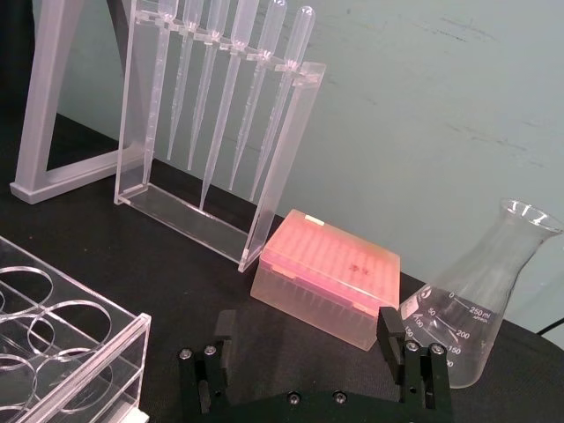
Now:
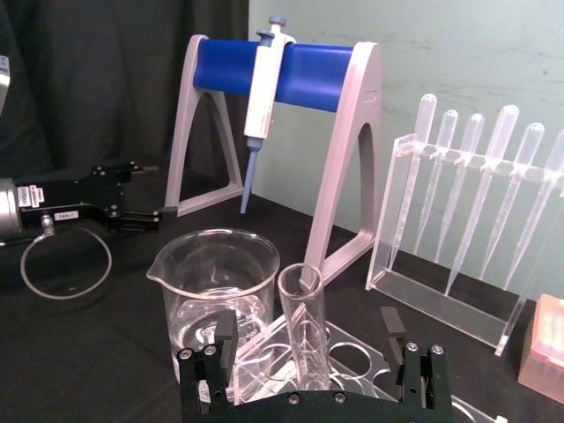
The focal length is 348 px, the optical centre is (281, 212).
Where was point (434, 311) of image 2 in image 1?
[186, 228]
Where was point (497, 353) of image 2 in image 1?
[240, 269]
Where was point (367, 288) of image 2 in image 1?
[116, 202]
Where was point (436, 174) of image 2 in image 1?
[186, 56]
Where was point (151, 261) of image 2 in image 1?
out of view
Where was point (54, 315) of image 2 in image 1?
out of view
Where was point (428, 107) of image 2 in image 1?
out of view
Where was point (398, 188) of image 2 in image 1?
[144, 71]
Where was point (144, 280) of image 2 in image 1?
out of view
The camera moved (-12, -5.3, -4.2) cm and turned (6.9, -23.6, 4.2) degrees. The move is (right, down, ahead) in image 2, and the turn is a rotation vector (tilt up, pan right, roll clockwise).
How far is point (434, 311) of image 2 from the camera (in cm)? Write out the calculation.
Match in image 1: (186, 228)
Lens distortion: small
Without the rotation = (186, 228) rotated by (-6.9, 23.6, -4.2) degrees = (335, 272)
Shift in x = 335 - 434 = -99 px
Pixels from centre = 335 - 281 = 54 px
Depth = (focal length · move right - pixels from centre · move ahead) / shift = (348 · (-12) - 54 · (-4.2)) / (-99) = (-4176 - (-226.8)) / (-99) = -3949.2 / (-99) = 39.9 cm
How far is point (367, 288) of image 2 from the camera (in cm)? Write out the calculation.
Match in image 1: (116, 202)
Lens distortion: small
Without the rotation = (116, 202) rotated by (-6.9, 23.6, -4.2) degrees = (271, 250)
Shift in x = 271 - 367 = -96 px
Pixels from centre = 271 - 281 = -10 px
Depth = (focal length · move right - pixels from centre · move ahead) / shift = (348 · (-12) - (-10) · (-4.2)) / (-96) = (-4176 - 42) / (-96) = -4218 / (-96) = 43.9 cm
